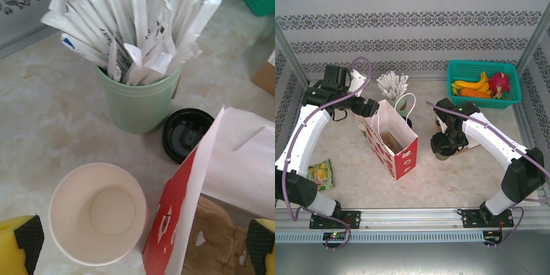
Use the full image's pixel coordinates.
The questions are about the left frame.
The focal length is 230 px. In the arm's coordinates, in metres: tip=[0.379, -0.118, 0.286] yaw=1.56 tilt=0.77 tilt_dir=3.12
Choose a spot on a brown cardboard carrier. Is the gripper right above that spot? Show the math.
Brown cardboard carrier: at (218, 252)
Spot straight below the gripper: (142, 225)
Offset right in the picture ≈ 0.105 m
Offset up in the picture ≈ -0.038 m
Picture right, in the arm's axes = (cos(yaw), sin(yaw)) = (cos(1.56), sin(1.56)) = (0.011, 1.000)
Picture up, in the arm's axes = (-sin(yaw), cos(yaw)) = (-1.000, 0.011)
Move = offset right × picture right + offset up × picture up = 0.105 × (0.011, 1.000) + (-0.038) × (-1.000, 0.011) = (0.039, 0.105) m
Goal = tip + move = (0.379, -0.118) + (0.039, 0.105) = (0.418, -0.013) m
Distance to move = √(0.039² + 0.105²) = 0.112 m
Lined up (within 0.02 m)? 0.112 ≥ 0.02, so no
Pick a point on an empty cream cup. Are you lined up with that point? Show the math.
Empty cream cup: at (100, 213)
Spot straight below the gripper: (142, 225)
Offset right in the picture ≈ -0.056 m
Offset up in the picture ≈ 0.011 m
Picture right, in the arm's axes = (cos(yaw), sin(yaw)) = (cos(1.56), sin(1.56)) = (0.011, 1.000)
Picture up, in the arm's axes = (-sin(yaw), cos(yaw)) = (-1.000, 0.011)
Move = offset right × picture right + offset up × picture up = -0.056 × (0.011, 1.000) + 0.011 × (-1.000, 0.011) = (-0.012, -0.056) m
Goal = tip + move = (0.379, -0.118) + (-0.012, -0.056) = (0.367, -0.174) m
Distance to move = √((-0.012)² + (-0.056)²) = 0.057 m
Lined up (within 0.02 m)? 0.057 ≥ 0.02, so no
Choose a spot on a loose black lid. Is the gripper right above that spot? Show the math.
Loose black lid: at (185, 133)
Spot straight below the gripper: (142, 225)
Offset right in the picture ≈ 0.068 m
Offset up in the picture ≈ 0.135 m
Picture right, in the arm's axes = (cos(yaw), sin(yaw)) = (cos(1.56), sin(1.56)) = (0.011, 1.000)
Picture up, in the arm's axes = (-sin(yaw), cos(yaw)) = (-1.000, 0.011)
Move = offset right × picture right + offset up × picture up = 0.068 × (0.011, 1.000) + 0.135 × (-1.000, 0.011) = (-0.134, 0.069) m
Goal = tip + move = (0.379, -0.118) + (-0.134, 0.069) = (0.245, -0.049) m
Distance to move = √((-0.134)² + 0.069²) = 0.151 m
Lined up (within 0.02 m)? 0.151 ≥ 0.02, so no
